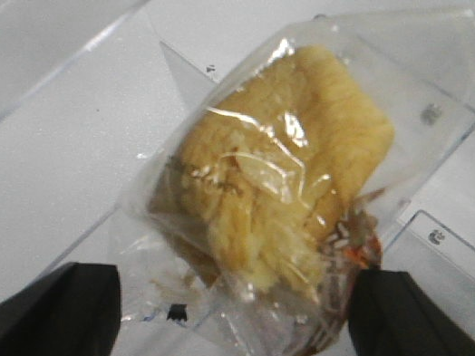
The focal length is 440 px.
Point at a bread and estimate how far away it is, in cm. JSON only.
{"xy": [261, 178], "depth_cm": 11.8}
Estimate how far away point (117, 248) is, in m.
0.301
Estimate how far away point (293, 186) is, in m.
0.117
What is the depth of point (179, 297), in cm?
15.6
